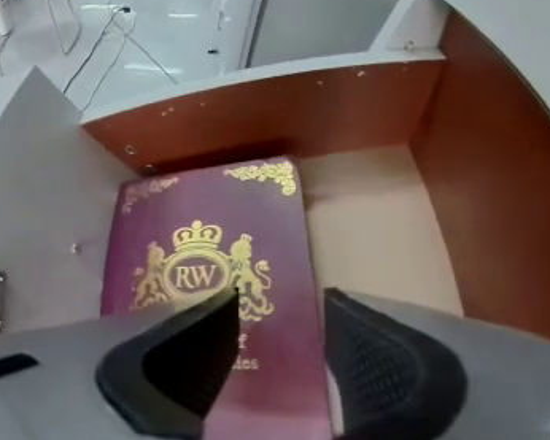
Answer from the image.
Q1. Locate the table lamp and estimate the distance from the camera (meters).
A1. There isn't a table lamp in this view.

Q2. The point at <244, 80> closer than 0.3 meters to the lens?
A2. yes

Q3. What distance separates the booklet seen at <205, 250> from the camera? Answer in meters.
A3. about 0.158 meters

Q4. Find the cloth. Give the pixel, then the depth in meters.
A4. I don't see any cloth in this image.

